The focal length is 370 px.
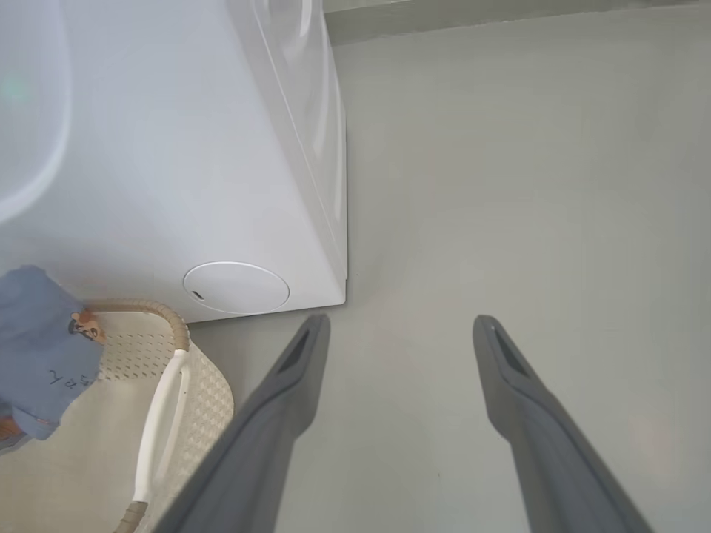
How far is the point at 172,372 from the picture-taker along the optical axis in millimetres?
282

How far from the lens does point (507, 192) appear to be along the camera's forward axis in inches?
18.94

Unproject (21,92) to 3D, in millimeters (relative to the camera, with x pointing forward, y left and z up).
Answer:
(237, 210, 109)

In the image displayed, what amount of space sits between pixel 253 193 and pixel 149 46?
0.360 feet

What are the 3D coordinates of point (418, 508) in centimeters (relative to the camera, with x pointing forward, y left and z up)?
(30.4, -5.3, -20.4)

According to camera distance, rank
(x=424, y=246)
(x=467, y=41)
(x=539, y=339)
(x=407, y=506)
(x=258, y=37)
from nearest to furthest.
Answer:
(x=258, y=37)
(x=407, y=506)
(x=539, y=339)
(x=424, y=246)
(x=467, y=41)

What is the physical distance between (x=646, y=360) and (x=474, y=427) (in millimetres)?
181

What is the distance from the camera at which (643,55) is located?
23.26 inches

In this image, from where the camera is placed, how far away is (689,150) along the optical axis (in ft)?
1.490

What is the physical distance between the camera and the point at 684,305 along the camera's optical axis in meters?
0.346

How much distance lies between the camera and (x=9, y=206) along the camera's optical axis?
308 millimetres

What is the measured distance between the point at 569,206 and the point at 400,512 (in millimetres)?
397

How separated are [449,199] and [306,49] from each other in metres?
0.252

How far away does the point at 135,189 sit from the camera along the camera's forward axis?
282 mm

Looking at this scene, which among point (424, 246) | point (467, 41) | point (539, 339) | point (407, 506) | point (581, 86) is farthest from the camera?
point (467, 41)

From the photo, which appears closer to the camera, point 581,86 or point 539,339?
point 539,339

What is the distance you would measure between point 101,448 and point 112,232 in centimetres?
26.2

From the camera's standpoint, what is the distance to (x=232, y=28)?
19.4 centimetres

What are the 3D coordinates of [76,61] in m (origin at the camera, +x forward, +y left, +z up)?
(0.206, 0.152, 0.112)

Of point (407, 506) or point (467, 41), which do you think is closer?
point (407, 506)

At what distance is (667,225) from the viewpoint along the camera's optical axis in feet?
1.315

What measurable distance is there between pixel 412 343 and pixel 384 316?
0.046 m

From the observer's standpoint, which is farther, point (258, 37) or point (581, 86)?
point (581, 86)
